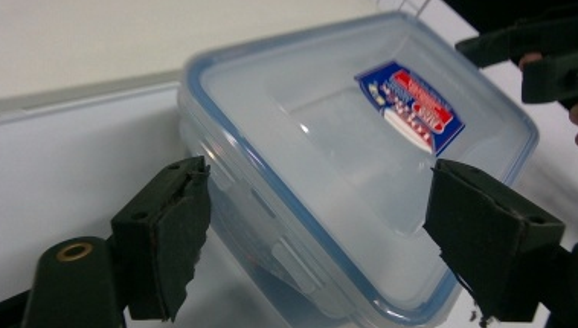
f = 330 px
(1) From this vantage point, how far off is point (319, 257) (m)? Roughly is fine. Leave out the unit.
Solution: 0.11
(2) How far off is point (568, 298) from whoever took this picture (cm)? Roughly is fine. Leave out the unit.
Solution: 6
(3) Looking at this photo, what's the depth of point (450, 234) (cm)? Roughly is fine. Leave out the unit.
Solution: 9
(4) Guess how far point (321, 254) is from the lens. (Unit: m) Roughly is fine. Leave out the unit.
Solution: 0.11
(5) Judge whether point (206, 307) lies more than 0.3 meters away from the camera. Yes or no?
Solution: No
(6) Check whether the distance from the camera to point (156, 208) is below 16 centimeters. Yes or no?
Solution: Yes
